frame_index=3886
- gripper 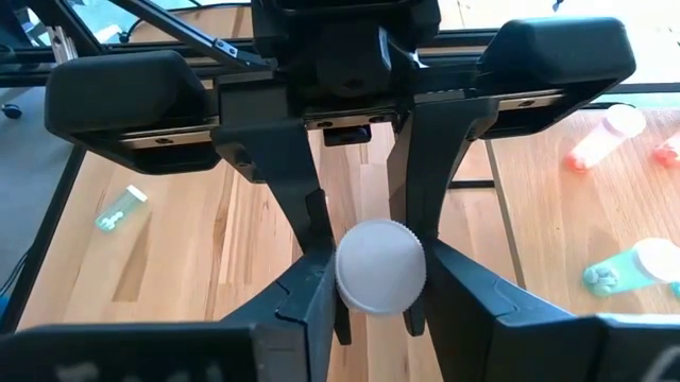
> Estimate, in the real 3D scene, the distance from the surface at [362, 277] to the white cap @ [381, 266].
roughly 0.006 m
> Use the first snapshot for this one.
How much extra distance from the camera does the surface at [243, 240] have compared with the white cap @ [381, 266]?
roughly 0.339 m
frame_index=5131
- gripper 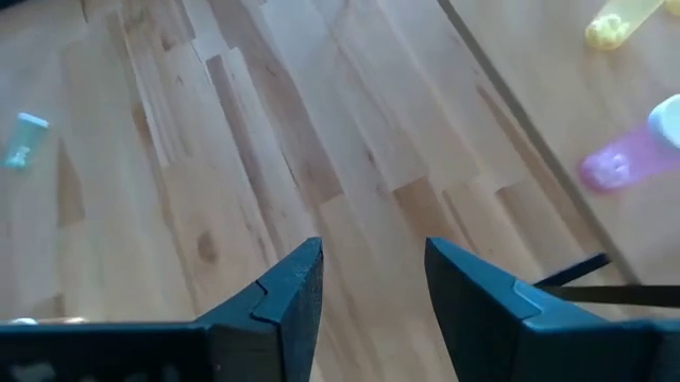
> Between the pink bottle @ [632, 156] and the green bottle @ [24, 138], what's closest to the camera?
the pink bottle
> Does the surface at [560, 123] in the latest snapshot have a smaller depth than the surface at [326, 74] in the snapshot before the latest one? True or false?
false
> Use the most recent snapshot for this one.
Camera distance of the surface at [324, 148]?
roughly 0.373 m
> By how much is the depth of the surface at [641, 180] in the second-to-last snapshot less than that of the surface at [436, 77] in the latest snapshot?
0.091 m
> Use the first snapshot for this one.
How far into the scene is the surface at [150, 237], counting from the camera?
roughly 0.437 m
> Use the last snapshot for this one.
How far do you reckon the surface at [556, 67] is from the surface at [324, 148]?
roughly 0.224 m
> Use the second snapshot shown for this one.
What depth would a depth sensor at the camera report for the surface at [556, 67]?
roughly 0.214 m
